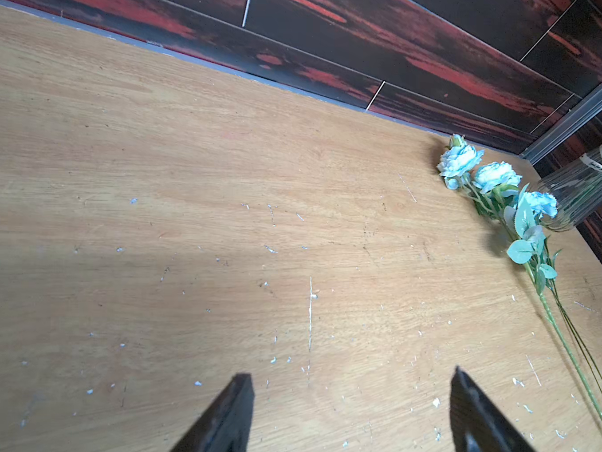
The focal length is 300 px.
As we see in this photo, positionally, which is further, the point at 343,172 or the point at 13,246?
the point at 343,172

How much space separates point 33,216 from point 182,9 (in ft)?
0.821

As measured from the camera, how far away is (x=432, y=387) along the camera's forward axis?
262 mm

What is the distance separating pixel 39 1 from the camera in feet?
1.071

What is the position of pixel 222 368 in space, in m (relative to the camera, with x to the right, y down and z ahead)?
(-0.052, 0.091, 0.217)

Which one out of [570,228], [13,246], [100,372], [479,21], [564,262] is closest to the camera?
[100,372]

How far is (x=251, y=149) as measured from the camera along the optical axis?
0.338 meters

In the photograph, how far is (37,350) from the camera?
19.3 centimetres

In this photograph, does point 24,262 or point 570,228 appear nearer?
point 24,262

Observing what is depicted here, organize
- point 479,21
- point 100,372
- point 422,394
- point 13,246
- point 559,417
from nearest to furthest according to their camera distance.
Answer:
point 100,372 → point 13,246 → point 422,394 → point 559,417 → point 479,21

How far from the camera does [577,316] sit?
402 millimetres

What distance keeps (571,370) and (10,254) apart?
0.560m

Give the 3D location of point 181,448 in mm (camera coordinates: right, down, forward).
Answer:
(-25, 44, 70)

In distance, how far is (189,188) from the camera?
284 millimetres

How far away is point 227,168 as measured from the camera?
0.312m

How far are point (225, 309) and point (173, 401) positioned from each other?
0.060 meters

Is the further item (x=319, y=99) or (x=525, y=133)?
(x=525, y=133)

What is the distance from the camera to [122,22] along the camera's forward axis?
349mm

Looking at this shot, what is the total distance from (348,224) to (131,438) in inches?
9.25

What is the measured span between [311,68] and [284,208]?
0.227 m

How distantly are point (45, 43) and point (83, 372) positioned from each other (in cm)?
29.1

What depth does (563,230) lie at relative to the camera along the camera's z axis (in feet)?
1.688

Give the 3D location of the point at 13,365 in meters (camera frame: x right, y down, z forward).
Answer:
(-0.151, 0.069, 0.187)
